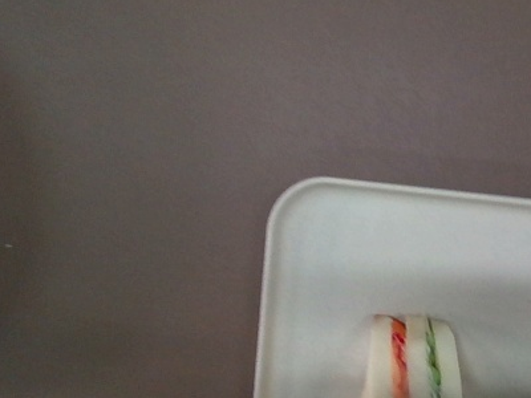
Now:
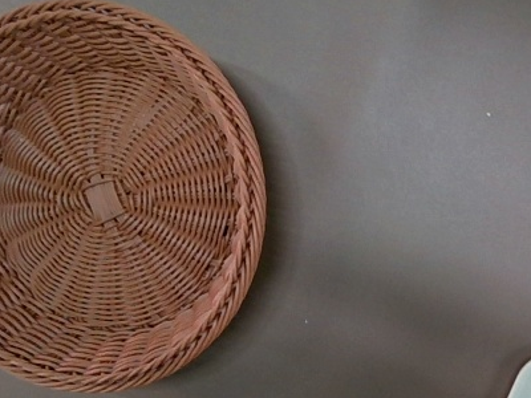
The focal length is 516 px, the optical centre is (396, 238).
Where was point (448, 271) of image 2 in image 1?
[155, 125]
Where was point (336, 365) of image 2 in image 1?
[63, 288]
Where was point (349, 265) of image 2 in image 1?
[38, 157]
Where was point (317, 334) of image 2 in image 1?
[29, 256]
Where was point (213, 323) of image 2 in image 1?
out of view
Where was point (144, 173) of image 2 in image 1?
out of view
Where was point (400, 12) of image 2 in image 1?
out of view
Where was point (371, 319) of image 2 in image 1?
[84, 216]
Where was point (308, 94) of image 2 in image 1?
out of view
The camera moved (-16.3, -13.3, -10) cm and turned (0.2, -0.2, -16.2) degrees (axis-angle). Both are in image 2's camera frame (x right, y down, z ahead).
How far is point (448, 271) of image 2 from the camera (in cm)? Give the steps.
Match in image 1: (155, 125)
Lens distortion: small
With the camera's turn undone = (155, 125) rotated by (-0.2, 0.2, 16.2) degrees = (198, 65)
Parallax in x = 198 - 448 = -250 px
Pixels from centre = 198 - 396 = -198 px
Depth = (focal length · move right - pixels from centre · move ahead) / parallax = (516 · (-16.3) - (-198) · (-10)) / (-250) = (-8410.8 - 1980) / (-250) = -10390.8 / (-250) = 41.6 cm
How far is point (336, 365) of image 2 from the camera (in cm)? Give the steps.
Match in image 1: (63, 288)
Lens distortion: small
With the camera's turn undone = (63, 288) rotated by (-0.2, 0.2, 16.2) degrees = (65, 195)
Parallax in x = 65 - 336 = -271 px
Pixels from centre = 65 - 396 = -331 px
Depth = (focal length · move right - pixels from centre · move ahead) / parallax = (516 · (-16.3) - (-331) · (-10)) / (-271) = (-8410.8 - 3310) / (-271) = -11720.8 / (-271) = 43.3 cm
